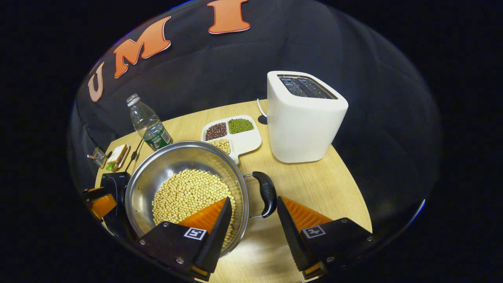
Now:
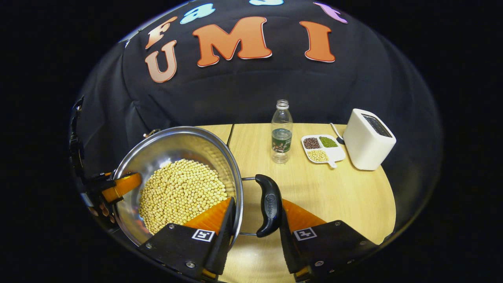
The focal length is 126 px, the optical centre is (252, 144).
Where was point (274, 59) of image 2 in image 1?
[175, 47]
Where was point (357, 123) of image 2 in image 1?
[269, 89]
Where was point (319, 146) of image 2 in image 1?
[224, 133]
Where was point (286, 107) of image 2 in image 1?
[133, 102]
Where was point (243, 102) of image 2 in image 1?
[156, 99]
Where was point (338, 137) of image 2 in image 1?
[261, 116]
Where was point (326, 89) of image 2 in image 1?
[244, 60]
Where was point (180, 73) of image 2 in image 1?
[106, 88]
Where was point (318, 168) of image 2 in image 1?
hidden
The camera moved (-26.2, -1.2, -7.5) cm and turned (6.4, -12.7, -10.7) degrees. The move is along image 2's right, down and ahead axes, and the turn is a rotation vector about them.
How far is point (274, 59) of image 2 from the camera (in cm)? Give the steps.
Same point in image 1: (175, 47)
Lens distortion: too large to triangulate
Estimated depth ≈ 46.1 cm
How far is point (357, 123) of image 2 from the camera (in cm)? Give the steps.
Same point in image 1: (269, 89)
Lens distortion: too large to triangulate
Estimated depth ≈ 33.8 cm
